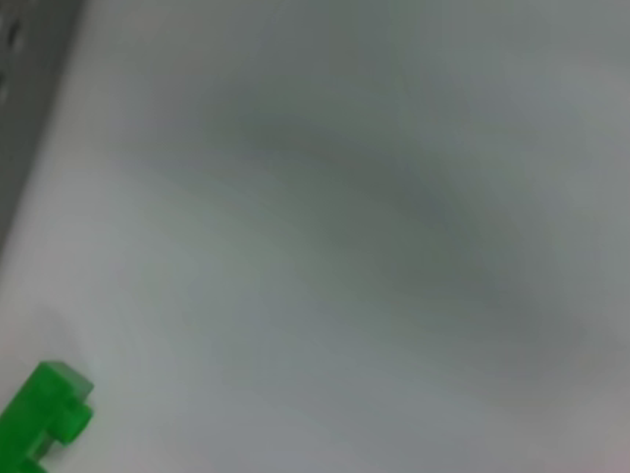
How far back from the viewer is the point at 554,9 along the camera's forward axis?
20.9cm

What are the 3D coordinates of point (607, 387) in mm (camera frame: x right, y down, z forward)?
(63, 32, 195)

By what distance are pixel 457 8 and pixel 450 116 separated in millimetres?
26

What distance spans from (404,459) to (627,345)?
5.4cm

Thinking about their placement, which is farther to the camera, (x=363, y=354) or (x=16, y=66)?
(x=363, y=354)

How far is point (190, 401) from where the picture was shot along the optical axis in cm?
19.8

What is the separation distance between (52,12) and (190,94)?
0.037 meters

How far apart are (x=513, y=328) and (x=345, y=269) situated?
0.039m

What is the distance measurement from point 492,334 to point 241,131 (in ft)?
0.239

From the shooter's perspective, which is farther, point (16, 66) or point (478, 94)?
point (478, 94)

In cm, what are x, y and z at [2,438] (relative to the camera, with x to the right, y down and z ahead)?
(-6.4, 4.2, 18.3)

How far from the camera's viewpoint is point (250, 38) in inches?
8.29

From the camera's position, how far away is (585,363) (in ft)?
0.644

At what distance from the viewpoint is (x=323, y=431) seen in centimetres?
19.6

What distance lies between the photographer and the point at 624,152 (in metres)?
0.203

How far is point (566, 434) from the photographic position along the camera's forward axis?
0.194 meters

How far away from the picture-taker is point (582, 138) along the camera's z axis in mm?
204

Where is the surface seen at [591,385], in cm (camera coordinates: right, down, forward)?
(5.9, 3.2, 19.5)

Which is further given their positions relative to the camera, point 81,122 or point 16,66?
point 81,122

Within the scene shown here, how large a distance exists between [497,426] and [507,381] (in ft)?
0.033

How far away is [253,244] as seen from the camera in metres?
0.203
